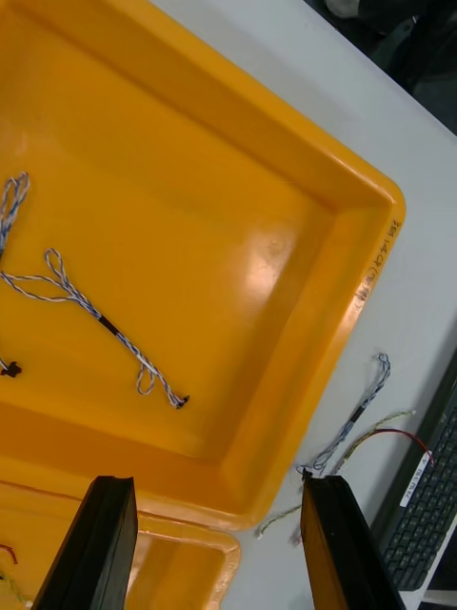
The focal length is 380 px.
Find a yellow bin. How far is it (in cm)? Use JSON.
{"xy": [245, 253], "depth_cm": 33.3}
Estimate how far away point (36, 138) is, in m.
0.268
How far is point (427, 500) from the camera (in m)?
0.432
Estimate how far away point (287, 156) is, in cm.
30.1
